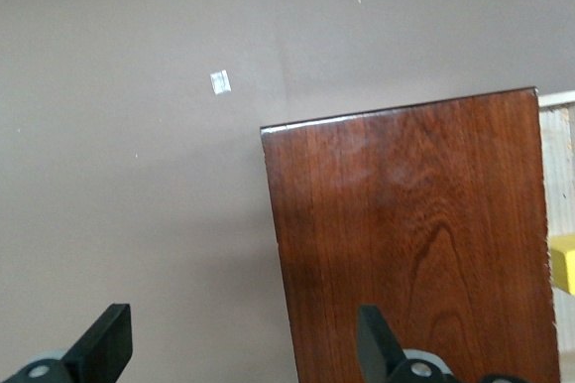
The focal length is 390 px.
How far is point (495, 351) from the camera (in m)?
0.373
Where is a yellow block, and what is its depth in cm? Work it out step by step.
Location: (566, 248)
Endpoints: (566, 235), (566, 291)
Size in the image = 291 - 235 = 56 px
Real size ~ 6.5 cm
Distance from the camera = focal length * real size / size in the image = 390 * 6.5 / 56 = 45.3 cm
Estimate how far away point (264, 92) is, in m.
0.556
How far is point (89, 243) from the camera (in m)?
0.585
